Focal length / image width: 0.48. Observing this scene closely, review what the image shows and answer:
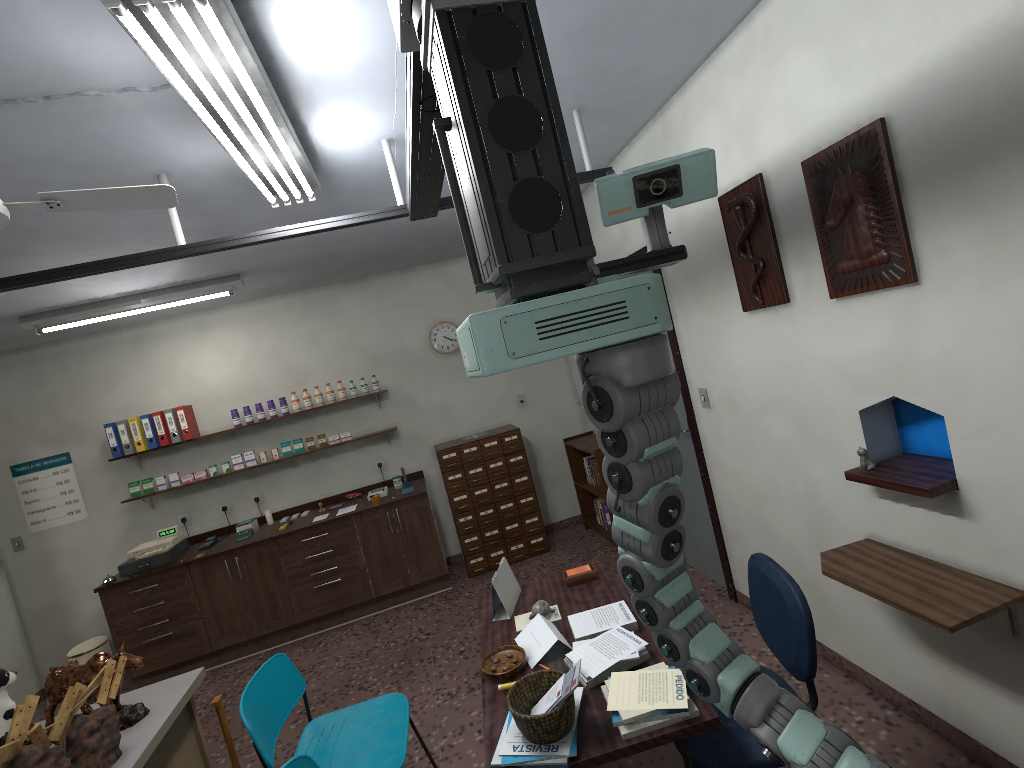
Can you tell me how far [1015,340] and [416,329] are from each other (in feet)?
13.020

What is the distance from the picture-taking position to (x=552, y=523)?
4875mm

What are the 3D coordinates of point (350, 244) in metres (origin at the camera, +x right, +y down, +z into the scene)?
(-1.101, -0.951, 3.459)

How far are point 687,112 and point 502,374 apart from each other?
284.9 centimetres

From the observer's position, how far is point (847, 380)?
1859mm

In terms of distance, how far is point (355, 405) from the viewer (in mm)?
4510

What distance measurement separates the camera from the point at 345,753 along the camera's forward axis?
6.242 ft

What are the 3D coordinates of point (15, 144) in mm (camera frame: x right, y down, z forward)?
(-1534, -740, 1568)

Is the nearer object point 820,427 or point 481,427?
point 820,427

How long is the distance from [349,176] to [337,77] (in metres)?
0.782

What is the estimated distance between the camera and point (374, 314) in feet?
14.899

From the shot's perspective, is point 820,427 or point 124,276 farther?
point 124,276

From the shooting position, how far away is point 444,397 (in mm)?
4668

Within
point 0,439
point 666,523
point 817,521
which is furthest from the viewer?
point 0,439

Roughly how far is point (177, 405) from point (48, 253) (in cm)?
207.1

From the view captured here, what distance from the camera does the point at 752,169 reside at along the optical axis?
2042 mm

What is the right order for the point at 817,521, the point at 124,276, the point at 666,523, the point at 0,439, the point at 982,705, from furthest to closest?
the point at 0,439 → the point at 124,276 → the point at 817,521 → the point at 982,705 → the point at 666,523

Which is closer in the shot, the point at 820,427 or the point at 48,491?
the point at 820,427

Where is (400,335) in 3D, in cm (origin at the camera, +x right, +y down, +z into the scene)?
(-100.8, -43.8, 458.7)

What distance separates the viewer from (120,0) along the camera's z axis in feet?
3.372

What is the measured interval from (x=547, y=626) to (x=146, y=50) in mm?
1934

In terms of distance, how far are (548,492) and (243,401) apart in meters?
2.838

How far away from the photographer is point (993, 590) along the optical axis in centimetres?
149.0
